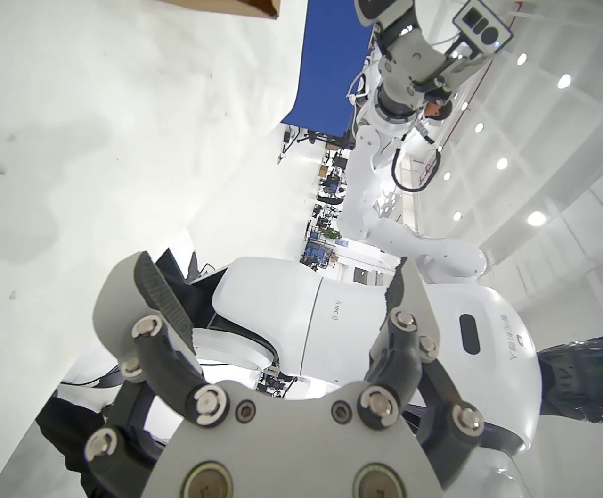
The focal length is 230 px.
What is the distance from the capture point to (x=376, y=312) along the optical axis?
1.369ft

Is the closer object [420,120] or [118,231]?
[118,231]

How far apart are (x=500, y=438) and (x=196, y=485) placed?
476mm

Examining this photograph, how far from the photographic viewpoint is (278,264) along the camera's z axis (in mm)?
484

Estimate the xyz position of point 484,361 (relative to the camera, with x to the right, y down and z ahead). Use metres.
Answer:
(0.291, 0.162, 0.327)

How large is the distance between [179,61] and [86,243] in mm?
183

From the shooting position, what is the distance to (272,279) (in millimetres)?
458

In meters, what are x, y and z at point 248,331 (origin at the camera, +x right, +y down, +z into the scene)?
(-0.085, 0.145, 0.428)

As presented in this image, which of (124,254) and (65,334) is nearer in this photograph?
(65,334)

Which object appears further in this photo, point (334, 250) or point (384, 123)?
point (334, 250)

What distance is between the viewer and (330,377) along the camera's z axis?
0.409 m

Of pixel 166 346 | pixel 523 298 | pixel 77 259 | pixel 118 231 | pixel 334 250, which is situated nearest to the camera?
pixel 166 346

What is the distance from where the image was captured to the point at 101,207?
6.78 inches

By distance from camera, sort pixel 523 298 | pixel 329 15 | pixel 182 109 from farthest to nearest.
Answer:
pixel 523 298 → pixel 329 15 → pixel 182 109

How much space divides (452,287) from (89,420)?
2.828 ft

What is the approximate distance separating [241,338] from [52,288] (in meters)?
0.321

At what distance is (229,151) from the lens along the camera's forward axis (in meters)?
0.341

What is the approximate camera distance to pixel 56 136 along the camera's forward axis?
0.126 meters

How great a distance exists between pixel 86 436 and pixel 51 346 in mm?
542

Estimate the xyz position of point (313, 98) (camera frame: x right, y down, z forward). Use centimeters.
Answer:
(9.3, -75.9, 107.1)

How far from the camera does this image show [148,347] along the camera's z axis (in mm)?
67

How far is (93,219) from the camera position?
6.61 inches

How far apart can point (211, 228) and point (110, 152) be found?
5.593ft
